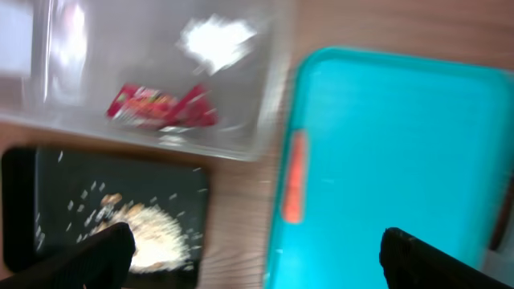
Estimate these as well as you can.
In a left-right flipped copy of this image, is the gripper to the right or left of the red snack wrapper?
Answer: Left.
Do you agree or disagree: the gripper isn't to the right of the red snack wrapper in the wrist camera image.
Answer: Disagree.
